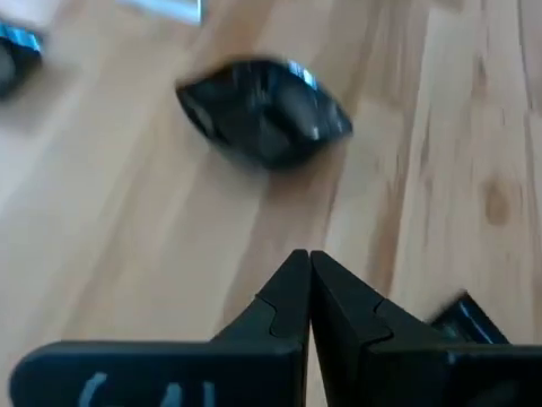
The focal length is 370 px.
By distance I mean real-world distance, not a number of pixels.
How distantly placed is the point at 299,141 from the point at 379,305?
0.164 meters

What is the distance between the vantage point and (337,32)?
0.306 meters

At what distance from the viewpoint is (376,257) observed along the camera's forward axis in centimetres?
21.8

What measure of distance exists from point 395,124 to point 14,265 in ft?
0.835

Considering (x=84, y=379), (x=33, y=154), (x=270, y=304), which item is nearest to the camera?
(x=84, y=379)

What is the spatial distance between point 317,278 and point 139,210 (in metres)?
0.155

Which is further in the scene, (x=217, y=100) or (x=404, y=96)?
(x=404, y=96)

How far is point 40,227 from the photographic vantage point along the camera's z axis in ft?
0.663

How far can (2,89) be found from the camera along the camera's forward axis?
235 millimetres

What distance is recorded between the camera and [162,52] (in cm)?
27.1

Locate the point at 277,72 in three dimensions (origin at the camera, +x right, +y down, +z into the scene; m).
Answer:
(0.004, -0.085, 0.239)

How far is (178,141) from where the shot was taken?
23.8 cm

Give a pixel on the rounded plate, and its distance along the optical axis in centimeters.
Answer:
(267,107), 23.5 centimeters

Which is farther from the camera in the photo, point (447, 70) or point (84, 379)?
point (447, 70)

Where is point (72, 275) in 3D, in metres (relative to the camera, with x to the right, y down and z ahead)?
(-0.104, 0.038, 0.193)

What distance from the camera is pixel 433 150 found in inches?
10.26

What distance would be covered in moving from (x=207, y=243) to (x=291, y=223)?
0.052 metres

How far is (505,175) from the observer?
25.9 cm
